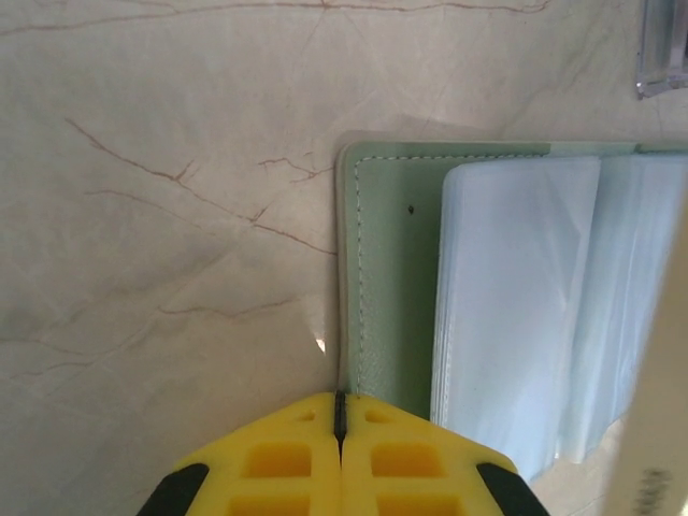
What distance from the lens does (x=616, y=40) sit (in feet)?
0.384

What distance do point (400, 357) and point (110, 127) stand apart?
2.92 inches

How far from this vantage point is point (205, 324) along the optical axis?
0.246ft

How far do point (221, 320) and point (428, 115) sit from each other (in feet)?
0.195

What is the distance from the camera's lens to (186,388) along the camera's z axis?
0.076 meters

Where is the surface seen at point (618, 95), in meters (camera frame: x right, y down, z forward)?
(0.083, -0.049, 0.124)

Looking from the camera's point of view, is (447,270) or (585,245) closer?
(447,270)

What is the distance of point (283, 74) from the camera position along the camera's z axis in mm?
72

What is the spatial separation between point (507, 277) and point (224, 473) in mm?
80

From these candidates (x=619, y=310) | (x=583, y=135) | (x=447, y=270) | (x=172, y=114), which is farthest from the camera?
(x=619, y=310)

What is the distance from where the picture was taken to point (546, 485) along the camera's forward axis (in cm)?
15.6

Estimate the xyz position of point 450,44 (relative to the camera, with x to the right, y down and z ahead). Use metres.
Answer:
(0.024, -0.045, 0.089)

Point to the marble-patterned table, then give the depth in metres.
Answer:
(161, 215), 0.067 metres

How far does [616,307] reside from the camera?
0.148 metres

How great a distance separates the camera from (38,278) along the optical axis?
0.061 meters

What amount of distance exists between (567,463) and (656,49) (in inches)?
5.77

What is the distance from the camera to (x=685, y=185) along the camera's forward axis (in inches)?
6.02

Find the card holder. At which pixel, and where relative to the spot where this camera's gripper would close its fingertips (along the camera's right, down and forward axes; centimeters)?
(392, 269), offset (1.1, -3.3, -0.1)

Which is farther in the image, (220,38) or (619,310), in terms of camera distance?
(619,310)
